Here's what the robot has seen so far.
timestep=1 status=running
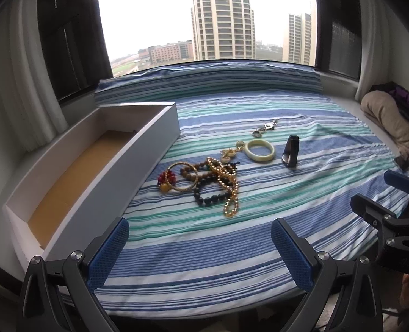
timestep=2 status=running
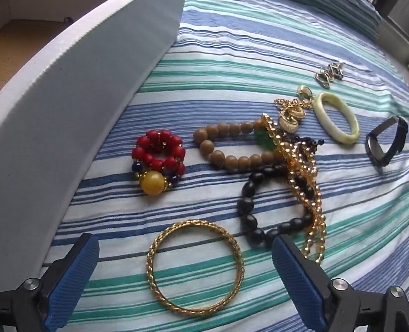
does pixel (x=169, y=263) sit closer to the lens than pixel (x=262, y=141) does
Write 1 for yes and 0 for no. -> 1
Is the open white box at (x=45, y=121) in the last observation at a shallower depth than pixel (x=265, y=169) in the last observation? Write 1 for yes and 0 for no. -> 1
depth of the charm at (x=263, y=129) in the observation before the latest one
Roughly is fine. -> Seen from the camera, the charm at (x=263, y=129) in the observation before the latest one lies at a depth of 0.48m.
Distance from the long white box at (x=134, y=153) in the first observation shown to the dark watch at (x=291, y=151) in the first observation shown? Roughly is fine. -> Measured point to point, the dark watch at (x=291, y=151) in the first observation shown and the long white box at (x=134, y=153) in the first observation shown are 0.33m apart.
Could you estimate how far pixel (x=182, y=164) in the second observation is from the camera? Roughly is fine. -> Pixel (x=182, y=164) in the second observation has a depth from the camera of 0.17m.
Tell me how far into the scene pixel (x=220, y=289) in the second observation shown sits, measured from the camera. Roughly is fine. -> The image puts pixel (x=220, y=289) in the second observation shown at a depth of 0.14m.
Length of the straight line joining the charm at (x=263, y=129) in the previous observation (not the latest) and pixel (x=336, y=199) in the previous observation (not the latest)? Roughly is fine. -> distance from the charm at (x=263, y=129) in the previous observation (not the latest) to pixel (x=336, y=199) in the previous observation (not the latest) is roughly 0.29m
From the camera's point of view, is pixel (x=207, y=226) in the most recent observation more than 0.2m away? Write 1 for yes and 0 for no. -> 0
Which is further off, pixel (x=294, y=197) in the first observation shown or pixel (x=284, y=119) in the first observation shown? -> Of pixel (x=294, y=197) in the first observation shown and pixel (x=284, y=119) in the first observation shown, the one farther from the camera is pixel (x=284, y=119) in the first observation shown.
